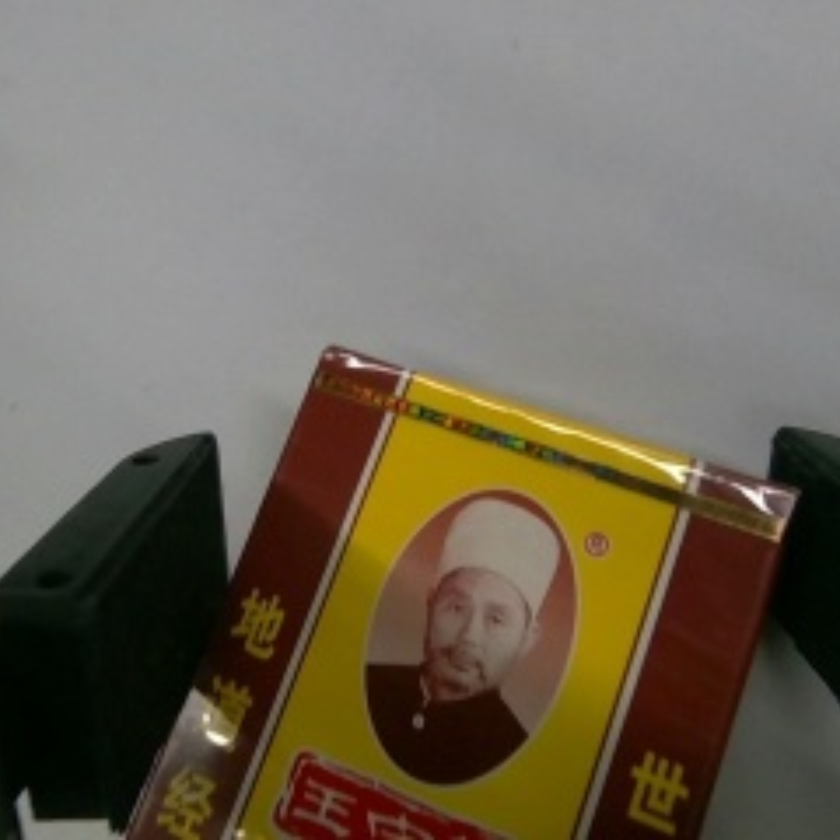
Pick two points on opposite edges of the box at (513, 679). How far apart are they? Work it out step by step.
Real size: about 5.1 cm
Edge pixels: (233, 592), (724, 746)
Size in the image = sqrt((724 - 233)^2 + (746 - 592)^2) = 515 px
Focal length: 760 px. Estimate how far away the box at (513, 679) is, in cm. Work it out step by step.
Distance = focal length * real size / size in the image = 760 * 5.1 / 515 = 7.5 cm
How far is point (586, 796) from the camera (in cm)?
7.1
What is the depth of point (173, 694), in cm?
7.6
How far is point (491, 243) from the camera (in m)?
0.124
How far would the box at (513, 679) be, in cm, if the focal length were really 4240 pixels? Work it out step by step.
Distance = focal length * real size / size in the image = 4240 * 5.1 / 515 = 42.0 cm
